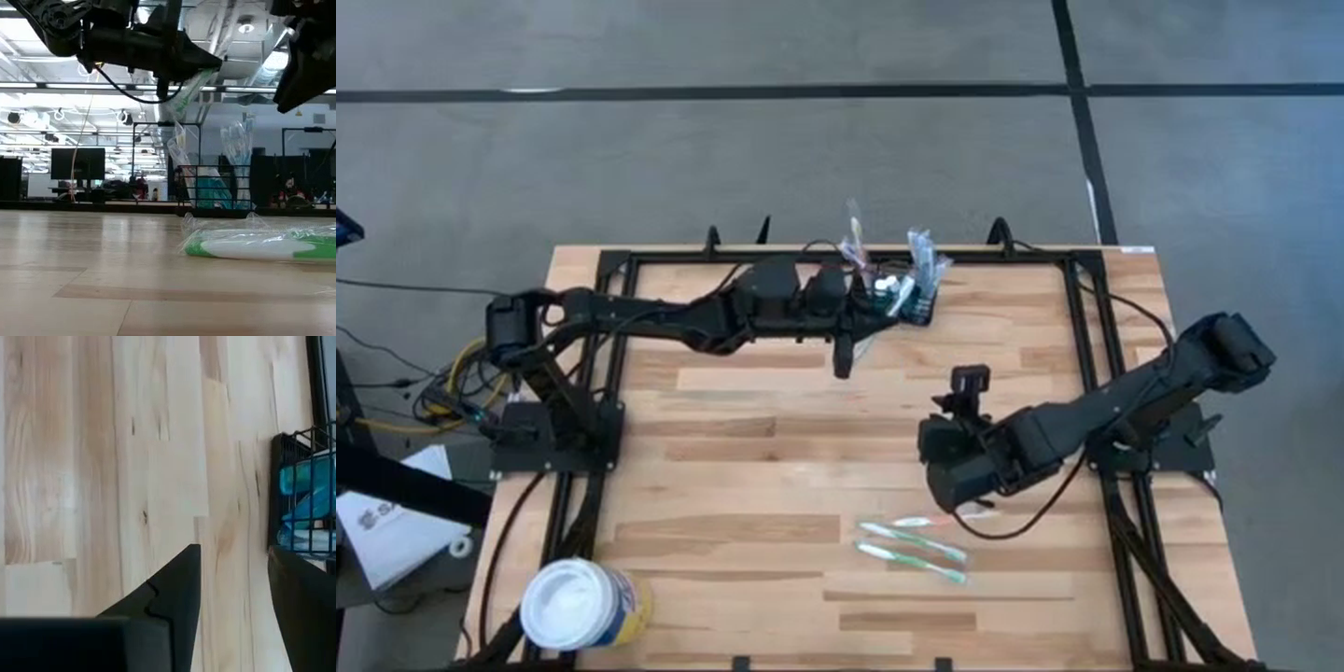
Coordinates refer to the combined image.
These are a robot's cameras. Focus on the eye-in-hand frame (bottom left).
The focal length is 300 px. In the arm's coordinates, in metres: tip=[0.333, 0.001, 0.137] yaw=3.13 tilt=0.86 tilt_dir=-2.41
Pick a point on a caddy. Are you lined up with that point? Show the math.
Caddy: pixel (317, 504)
Spot straight below the gripper: (85, 557)
Error right in the picture ≈ 0.227 m
Error up in the picture ≈ 0.059 m
Picture right, in the arm's axes = (cos(yaw), sin(yaw)) = (cos(3.13), sin(3.13)) = (-1.000, 0.012)
Picture up, in the arm's axes = (-sin(yaw), cos(yaw)) = (-0.012, -1.000)
Move = error right × picture right + error up × picture up = 0.227 × (-1.000, 0.012) + 0.059 × (-0.012, -1.000) = (-0.228, -0.056) m
New position = tip + move = (0.333, 0.001) + (-0.228, -0.056) = (0.105, -0.055) m
Length of the move = √((-0.228)² + (-0.056)²) = 0.235 m
Lined up (within 0.02 m)? 0.235 ≥ 0.02, so no
